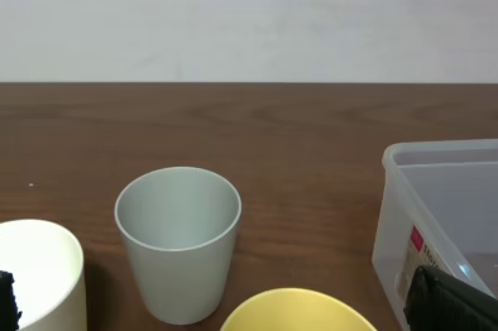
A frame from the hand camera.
Between the yellow cup at (292,329) and the smooth white cup at (25,246), which has the larger pixel column number, counting from the image's left edge: the smooth white cup at (25,246) or the yellow cup at (292,329)?
(a) the yellow cup (b) the smooth white cup
(a) the yellow cup
Suppose the image is mirrored across its vertical midline. Is the container at (494,206) then left or right of centre?
(a) left (b) right
(a) left
Which is safer from a crop that removes the top part of the photo, the yellow cup at (292,329) or the smooth white cup at (25,246)?
(a) the yellow cup (b) the smooth white cup
(a) the yellow cup
If you crop this photo a little at a time from the bottom edge, which of the smooth white cup at (25,246) or the yellow cup at (292,329) gets cut off first?
(a) the smooth white cup (b) the yellow cup
(b) the yellow cup
Hauling the yellow cup at (292,329) over to the smooth white cup at (25,246), which side of the yellow cup at (292,329) is the trailing side, left or right?
(a) left (b) right
(b) right
